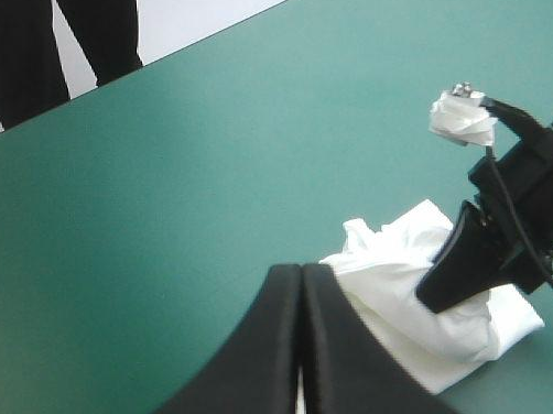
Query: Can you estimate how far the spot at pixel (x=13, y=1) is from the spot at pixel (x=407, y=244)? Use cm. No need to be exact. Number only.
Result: 69
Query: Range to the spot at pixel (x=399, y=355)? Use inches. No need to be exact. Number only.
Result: 19
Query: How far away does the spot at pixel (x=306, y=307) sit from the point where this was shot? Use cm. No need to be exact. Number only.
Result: 10
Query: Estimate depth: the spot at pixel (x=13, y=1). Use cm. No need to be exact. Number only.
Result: 81
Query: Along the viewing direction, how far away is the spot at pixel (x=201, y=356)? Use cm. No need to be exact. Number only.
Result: 51
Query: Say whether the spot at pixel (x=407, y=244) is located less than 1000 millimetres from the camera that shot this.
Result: yep
